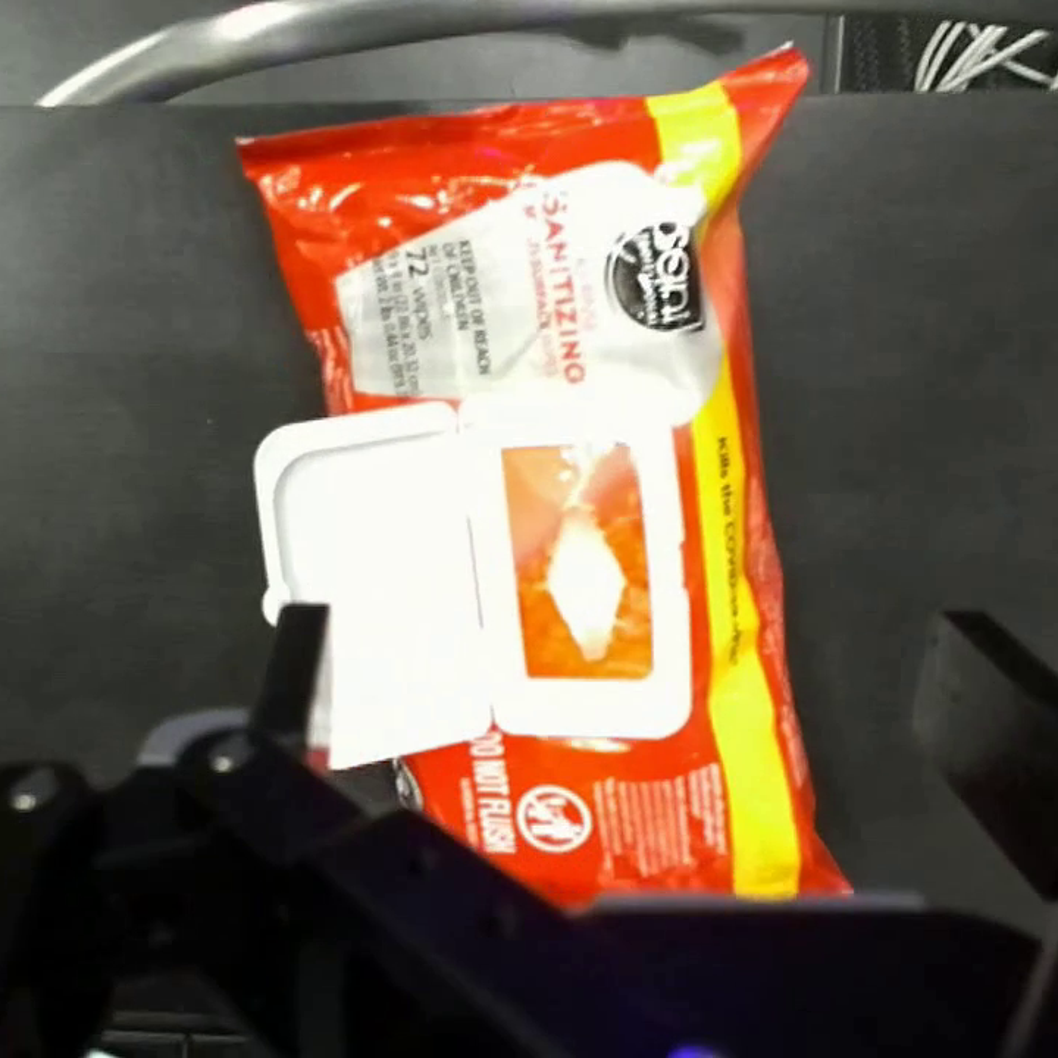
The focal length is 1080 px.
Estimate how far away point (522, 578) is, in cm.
33.7
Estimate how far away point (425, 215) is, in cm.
31.3
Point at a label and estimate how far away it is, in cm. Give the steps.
Pixel: (544, 291)
Edges: (357, 266), (704, 296)
Size in the image = sqrt((704 - 357)^2 + (296 - 266)^2) = 348 px
Actual size ≈ 10.1 cm
Distance = focal length * actual size / size in the image = 1080 * 10.1 / 348 = 31.3 cm
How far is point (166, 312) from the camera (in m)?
0.357
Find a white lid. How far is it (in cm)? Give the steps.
Pixel: (381, 482)
Edges: (265, 596), (679, 556)
Size in the image = sqrt((679 - 265)^2 + (596 - 556)^2) = 416 px
Actual size ≈ 12.5 cm
Distance = focal length * actual size / size in the image = 1080 * 12.5 / 416 = 32.5 cm
